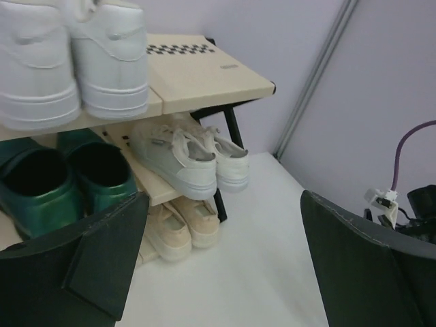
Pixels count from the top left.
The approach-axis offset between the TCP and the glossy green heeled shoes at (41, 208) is 0.078 metres.
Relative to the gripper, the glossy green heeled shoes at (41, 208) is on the left.
